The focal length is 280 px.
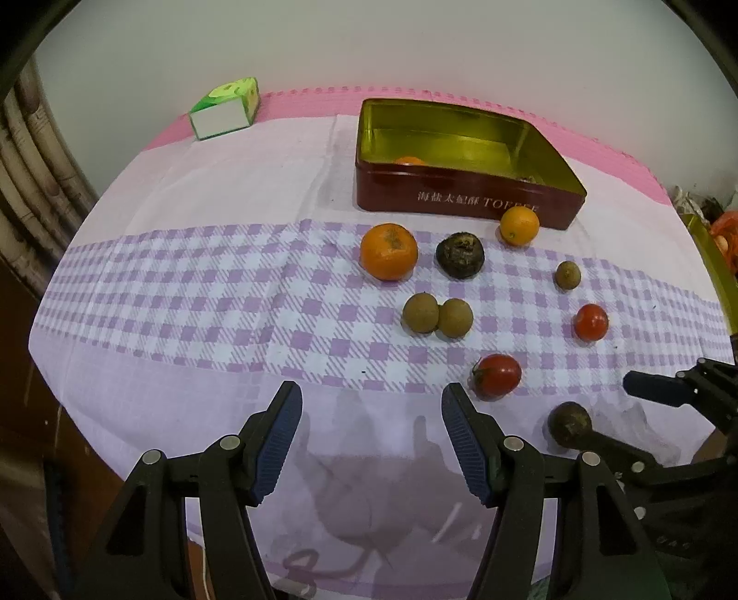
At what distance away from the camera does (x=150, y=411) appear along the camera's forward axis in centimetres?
15.6

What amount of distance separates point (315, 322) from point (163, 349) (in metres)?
0.129

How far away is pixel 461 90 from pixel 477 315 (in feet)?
1.610

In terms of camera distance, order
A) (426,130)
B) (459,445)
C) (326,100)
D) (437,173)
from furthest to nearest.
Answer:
(326,100) → (426,130) → (437,173) → (459,445)

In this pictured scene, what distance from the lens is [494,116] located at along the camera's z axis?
11.35 inches

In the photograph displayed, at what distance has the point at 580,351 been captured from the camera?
184 mm

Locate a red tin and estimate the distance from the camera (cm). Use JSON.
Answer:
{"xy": [466, 203], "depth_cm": 23.3}

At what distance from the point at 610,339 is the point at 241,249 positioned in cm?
33.8

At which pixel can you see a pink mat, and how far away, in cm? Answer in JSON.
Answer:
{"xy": [314, 99], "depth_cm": 39.2}

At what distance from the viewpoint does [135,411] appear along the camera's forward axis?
15.4 cm

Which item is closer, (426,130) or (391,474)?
(391,474)

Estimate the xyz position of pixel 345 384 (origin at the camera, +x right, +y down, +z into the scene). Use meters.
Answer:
(-0.016, 0.043, 0.171)

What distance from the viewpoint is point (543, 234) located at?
243 mm

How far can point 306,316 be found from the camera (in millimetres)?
191

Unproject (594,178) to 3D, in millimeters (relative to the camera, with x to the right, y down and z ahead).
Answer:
(365, -221, 318)

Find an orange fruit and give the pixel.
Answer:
(408,160)

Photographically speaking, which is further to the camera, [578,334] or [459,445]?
[578,334]

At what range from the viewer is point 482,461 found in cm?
7.0

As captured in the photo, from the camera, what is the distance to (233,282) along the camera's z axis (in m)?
0.210

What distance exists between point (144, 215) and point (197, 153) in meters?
0.135
